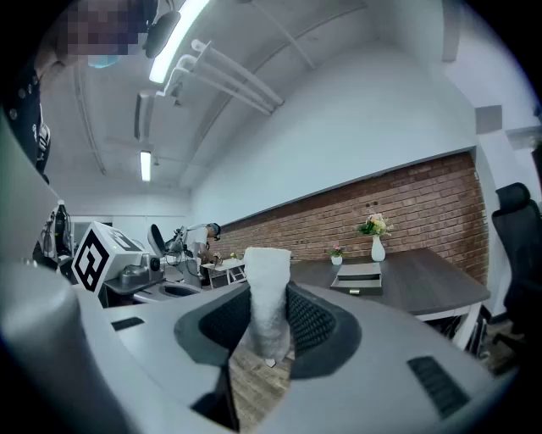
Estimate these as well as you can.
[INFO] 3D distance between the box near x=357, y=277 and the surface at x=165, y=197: 14 ft.
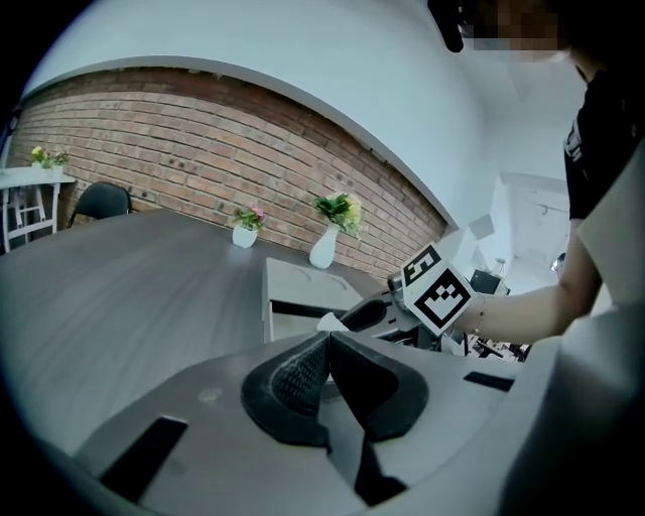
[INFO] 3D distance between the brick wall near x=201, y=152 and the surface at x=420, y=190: 4 ft.
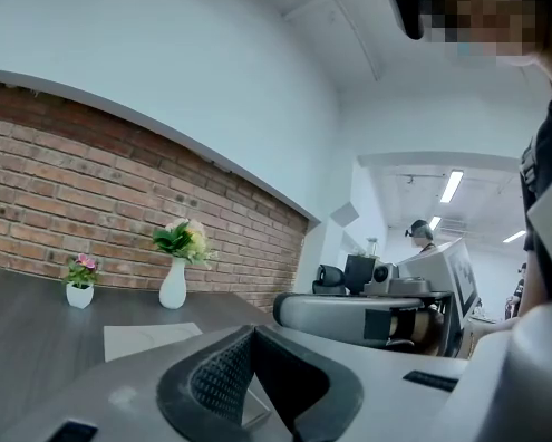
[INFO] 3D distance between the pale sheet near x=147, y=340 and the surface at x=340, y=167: 6 ft.
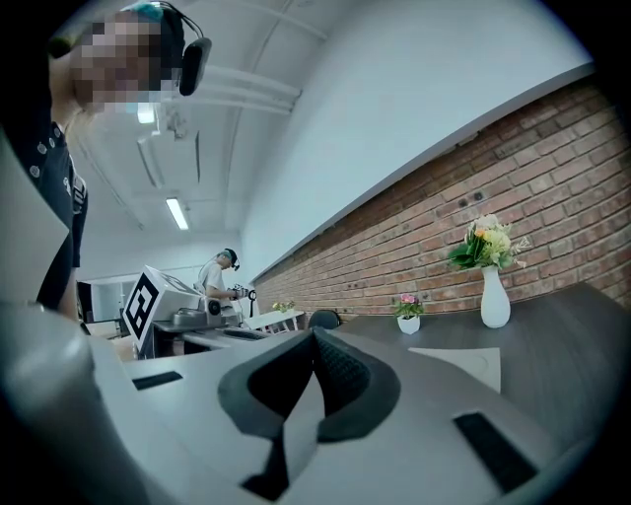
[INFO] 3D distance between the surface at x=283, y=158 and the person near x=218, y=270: 4 ft.
